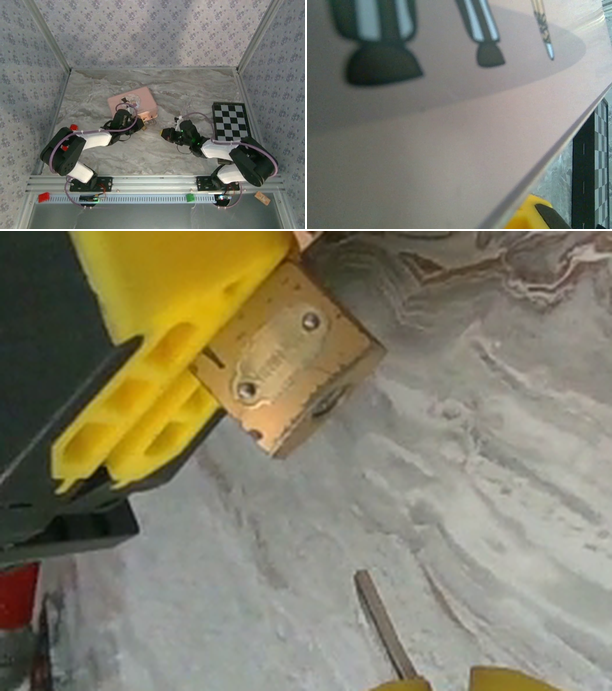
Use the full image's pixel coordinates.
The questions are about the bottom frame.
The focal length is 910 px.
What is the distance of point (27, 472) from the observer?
166mm

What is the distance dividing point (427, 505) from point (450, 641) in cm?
3.2

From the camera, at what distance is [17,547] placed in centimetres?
19.4

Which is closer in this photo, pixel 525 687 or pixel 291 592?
pixel 525 687

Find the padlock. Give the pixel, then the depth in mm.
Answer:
(291, 365), 171 mm

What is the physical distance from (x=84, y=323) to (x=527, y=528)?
0.314 ft

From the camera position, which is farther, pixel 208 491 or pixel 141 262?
pixel 208 491

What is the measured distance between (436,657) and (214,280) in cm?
10.4

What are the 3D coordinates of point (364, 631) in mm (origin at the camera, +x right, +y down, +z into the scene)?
(16, 45, 245)

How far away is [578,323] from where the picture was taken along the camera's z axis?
0.573 ft

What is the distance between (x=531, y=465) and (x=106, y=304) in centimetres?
9.0

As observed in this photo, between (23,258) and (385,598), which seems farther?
(385,598)

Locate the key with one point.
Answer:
(383, 631)

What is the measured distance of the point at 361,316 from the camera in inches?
9.93

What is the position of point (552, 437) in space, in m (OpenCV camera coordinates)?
(0.050, -0.005, 0.180)

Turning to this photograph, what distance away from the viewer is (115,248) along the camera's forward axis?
158mm

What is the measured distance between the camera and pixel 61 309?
0.16 meters

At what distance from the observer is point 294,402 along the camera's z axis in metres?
0.17

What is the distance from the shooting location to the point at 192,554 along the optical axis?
14.26 inches
